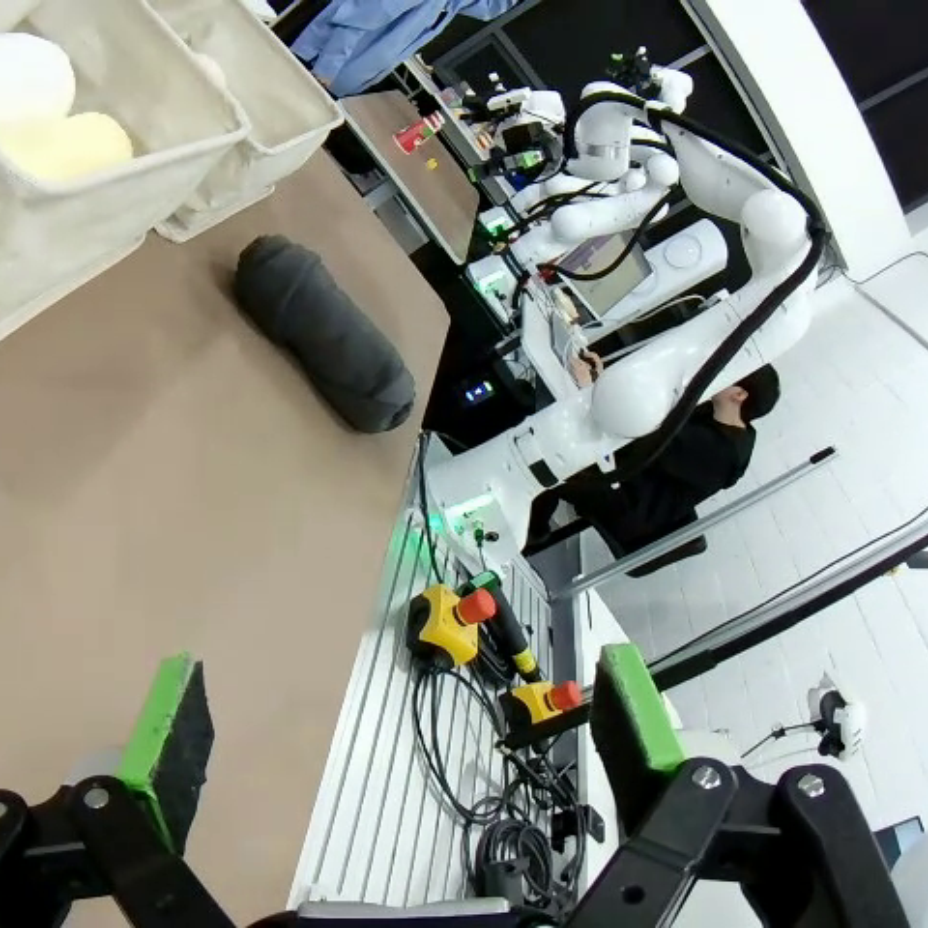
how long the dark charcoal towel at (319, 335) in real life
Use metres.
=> Looks like 0.217 metres.
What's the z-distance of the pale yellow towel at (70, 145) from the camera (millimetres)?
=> Depth: 378 millimetres.
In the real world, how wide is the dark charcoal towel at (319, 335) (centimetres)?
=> 7.5 centimetres, roughly.
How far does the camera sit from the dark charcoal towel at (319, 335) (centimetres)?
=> Its depth is about 60.2 centimetres.
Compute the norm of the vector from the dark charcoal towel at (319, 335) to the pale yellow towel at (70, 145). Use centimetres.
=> It's about 27.8 centimetres.
